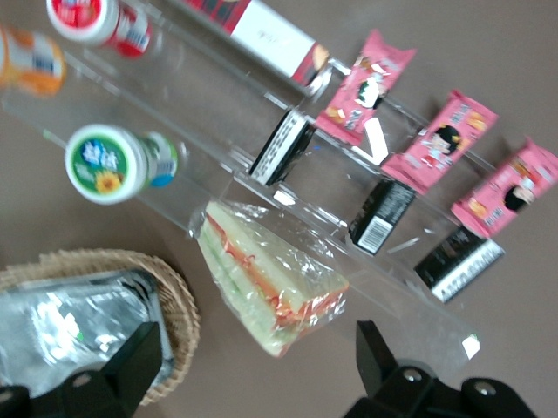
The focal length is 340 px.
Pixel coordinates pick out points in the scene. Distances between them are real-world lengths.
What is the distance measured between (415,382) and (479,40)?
463 millimetres

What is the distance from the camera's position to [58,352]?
0.474 metres

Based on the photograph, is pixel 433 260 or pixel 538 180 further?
pixel 538 180

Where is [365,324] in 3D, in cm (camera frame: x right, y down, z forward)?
(3.3, 4.5, 13.2)

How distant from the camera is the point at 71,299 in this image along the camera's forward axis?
1.470 feet

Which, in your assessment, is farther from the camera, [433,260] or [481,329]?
[481,329]

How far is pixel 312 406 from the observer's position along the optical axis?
1.710ft

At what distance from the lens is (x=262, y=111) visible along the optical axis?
44.3 centimetres

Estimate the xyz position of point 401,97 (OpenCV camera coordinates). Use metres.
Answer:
(0.154, -0.145, 0.433)

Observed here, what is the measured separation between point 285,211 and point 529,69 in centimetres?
35.5

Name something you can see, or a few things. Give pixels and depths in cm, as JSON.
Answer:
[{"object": "sandwich", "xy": [271, 279], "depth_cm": 24.6}]

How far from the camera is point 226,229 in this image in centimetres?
29.1

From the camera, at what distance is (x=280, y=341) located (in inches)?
8.96

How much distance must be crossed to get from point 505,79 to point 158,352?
1.604 ft

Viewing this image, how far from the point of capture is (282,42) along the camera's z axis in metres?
0.330

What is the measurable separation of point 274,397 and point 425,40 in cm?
55.5

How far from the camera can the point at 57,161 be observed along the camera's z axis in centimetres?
49.0

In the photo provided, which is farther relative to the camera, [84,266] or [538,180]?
[84,266]
